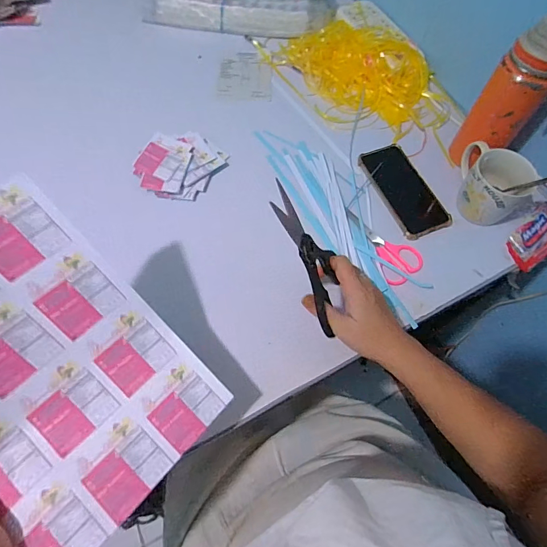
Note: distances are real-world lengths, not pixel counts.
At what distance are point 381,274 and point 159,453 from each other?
0.334 m

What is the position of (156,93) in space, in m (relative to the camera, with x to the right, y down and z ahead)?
(-0.200, -0.311, 0.632)

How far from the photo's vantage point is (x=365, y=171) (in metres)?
0.578

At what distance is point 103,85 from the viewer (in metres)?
0.609

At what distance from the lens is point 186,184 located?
567 mm

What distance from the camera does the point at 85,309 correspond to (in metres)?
0.373

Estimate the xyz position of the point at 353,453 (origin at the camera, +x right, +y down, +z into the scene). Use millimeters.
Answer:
(103, 225, 491)

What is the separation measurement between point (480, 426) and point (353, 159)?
1.342 ft

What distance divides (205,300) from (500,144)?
0.480 metres

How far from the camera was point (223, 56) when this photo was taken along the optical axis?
68.7cm

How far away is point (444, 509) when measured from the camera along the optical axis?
0.928 feet

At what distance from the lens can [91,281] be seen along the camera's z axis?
37.1 cm

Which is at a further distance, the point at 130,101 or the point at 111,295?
the point at 130,101

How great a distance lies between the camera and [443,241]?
1.758 ft

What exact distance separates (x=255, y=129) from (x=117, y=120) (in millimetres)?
219

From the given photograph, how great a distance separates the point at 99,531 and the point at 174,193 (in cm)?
39.7

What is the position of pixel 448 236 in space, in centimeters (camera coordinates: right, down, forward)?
(26.3, -5.6, 53.9)

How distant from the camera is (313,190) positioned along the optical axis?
0.570 meters

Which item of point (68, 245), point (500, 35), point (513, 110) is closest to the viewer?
point (68, 245)

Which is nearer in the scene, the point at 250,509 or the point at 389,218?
the point at 250,509

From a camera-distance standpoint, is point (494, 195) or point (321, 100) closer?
point (494, 195)

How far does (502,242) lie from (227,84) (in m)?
0.543

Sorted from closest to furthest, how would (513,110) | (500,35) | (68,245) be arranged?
(68,245)
(513,110)
(500,35)
